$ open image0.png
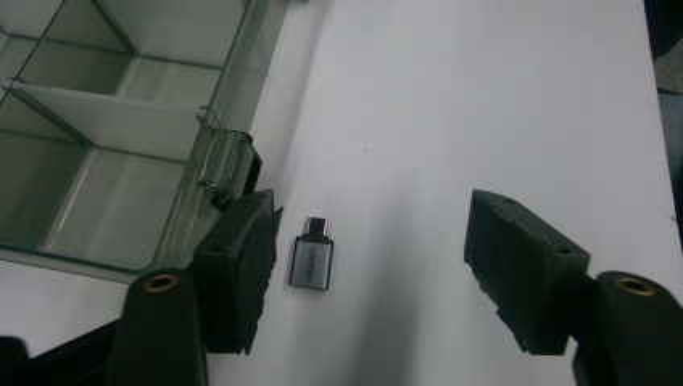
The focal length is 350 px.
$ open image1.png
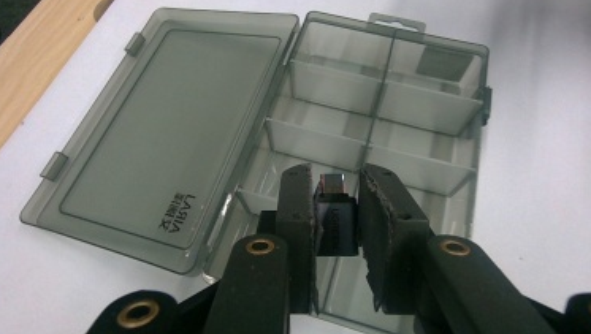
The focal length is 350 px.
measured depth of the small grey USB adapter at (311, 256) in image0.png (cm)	12.9
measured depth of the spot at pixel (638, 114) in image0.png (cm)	16.1
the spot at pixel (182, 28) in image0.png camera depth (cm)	14.2
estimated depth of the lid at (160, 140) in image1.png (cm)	25.6
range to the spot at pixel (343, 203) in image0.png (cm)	14.3
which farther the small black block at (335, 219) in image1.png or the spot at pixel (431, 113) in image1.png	spot at pixel (431, 113) in image1.png
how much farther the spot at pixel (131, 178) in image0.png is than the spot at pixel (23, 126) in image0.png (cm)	2.7
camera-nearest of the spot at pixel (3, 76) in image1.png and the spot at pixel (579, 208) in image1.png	spot at pixel (579, 208) in image1.png
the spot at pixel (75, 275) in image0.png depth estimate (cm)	13.0
